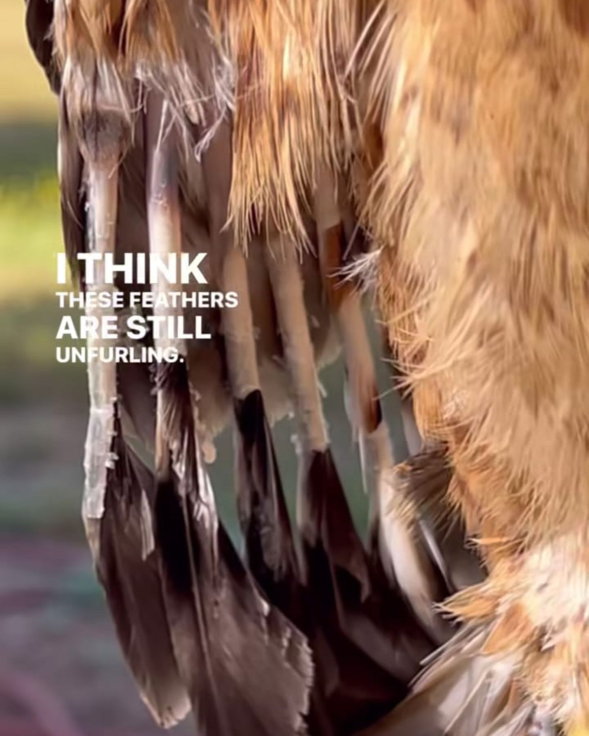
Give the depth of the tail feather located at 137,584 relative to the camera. 0.194 m.
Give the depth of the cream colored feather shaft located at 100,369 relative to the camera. 0.189 m.
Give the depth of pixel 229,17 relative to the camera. 0.171 m.
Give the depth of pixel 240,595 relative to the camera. 0.195 m.
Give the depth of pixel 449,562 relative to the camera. 0.193 m.
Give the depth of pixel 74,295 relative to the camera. 0.189 m.
